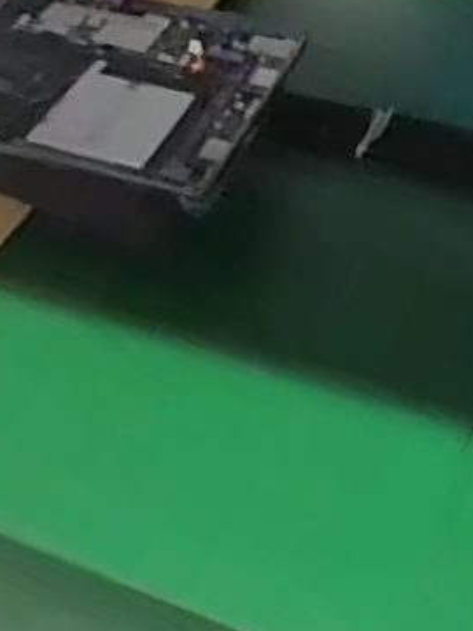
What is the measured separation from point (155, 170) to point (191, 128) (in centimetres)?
3.7

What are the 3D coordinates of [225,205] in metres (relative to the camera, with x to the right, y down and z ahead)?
(-0.006, -0.058, 0.556)

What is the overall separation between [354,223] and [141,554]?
208 mm

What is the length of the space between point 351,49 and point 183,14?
0.21m

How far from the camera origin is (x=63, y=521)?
55.1 centimetres

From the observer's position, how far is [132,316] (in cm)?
56.2

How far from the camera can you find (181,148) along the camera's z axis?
568 millimetres

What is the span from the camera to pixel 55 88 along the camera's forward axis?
61.9 centimetres

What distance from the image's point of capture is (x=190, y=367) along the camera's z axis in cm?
56.7

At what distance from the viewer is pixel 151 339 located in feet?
1.85

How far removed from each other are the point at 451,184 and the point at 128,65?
0.21m

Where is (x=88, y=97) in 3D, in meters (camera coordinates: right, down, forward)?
(-0.088, -0.129, 0.610)

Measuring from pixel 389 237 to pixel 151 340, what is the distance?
0.14 m

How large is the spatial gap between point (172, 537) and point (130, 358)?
9.4 centimetres

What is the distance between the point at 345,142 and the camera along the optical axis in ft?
1.99

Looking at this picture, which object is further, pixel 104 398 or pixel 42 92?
pixel 42 92

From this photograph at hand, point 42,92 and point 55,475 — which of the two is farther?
point 42,92

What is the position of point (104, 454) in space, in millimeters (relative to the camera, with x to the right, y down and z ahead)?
(-69, 72, 560)

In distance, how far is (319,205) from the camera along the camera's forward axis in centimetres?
57.1

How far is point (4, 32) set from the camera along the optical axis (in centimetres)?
66.3

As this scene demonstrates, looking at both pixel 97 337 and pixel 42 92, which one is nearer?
pixel 97 337
